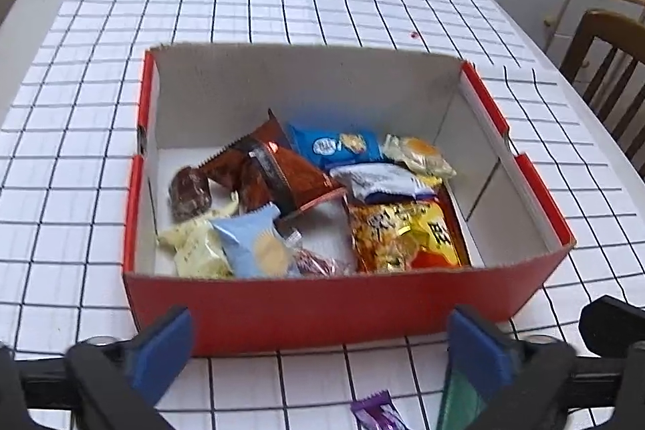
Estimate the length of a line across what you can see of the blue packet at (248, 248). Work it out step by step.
Actual span ≈ 4.3 cm
Edge pixels: (225, 255), (283, 238)
Apparent span = √((283 - 225)² + (255 - 238)²) = 60 px
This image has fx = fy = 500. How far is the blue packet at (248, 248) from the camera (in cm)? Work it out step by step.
Depth = focal length · actual span / apparent span = 500 · 4.3 / 60 = 35.8 cm
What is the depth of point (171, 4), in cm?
62.0
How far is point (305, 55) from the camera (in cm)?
40.1
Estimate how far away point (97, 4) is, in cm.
59.7
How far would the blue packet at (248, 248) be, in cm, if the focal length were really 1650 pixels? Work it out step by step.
Depth = focal length · actual span / apparent span = 1650 · 4.3 / 60 = 118.2 cm
